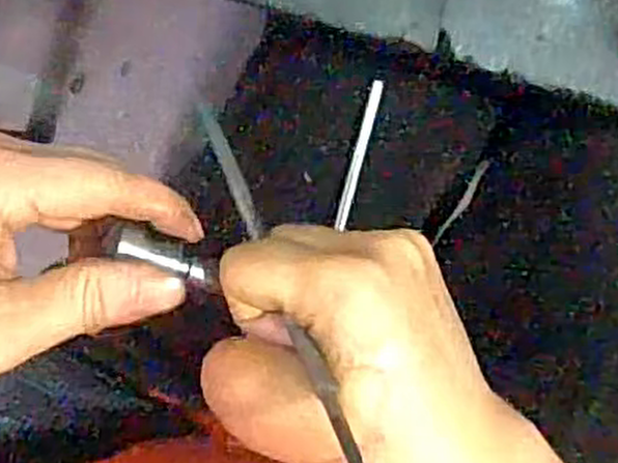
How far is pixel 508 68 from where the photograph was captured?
328 millimetres

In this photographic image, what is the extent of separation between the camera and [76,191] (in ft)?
0.748

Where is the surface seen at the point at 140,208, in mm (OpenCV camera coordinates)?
(-51, -7, 243)

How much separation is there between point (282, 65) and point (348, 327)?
172mm

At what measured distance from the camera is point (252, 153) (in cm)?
38.5

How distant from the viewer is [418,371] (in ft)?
0.823

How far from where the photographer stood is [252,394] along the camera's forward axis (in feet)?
0.815

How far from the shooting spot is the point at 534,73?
33.0 centimetres

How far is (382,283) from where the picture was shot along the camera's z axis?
242 mm

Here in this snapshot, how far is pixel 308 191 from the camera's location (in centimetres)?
39.0

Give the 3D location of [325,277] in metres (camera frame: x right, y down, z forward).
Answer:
(0.004, 0.012, 0.241)

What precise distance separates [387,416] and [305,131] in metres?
0.172

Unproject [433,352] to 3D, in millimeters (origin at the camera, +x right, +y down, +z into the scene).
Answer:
(35, 35, 256)

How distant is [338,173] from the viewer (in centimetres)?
38.9
